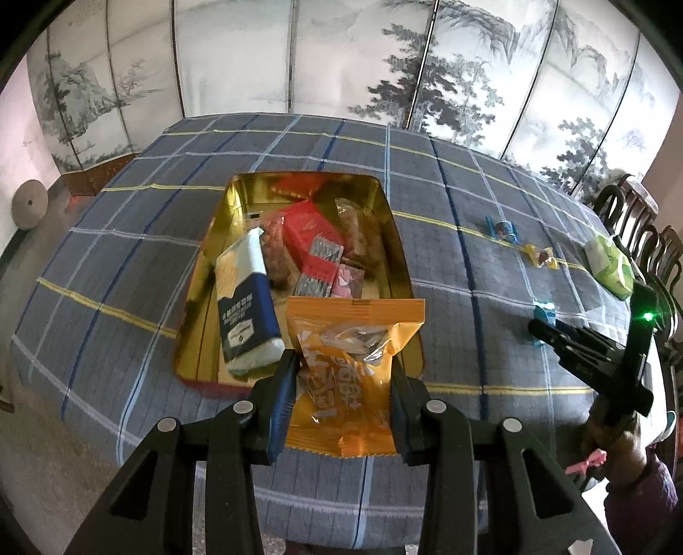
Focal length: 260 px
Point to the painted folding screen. 342,64
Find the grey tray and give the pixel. I don't see a grey tray.
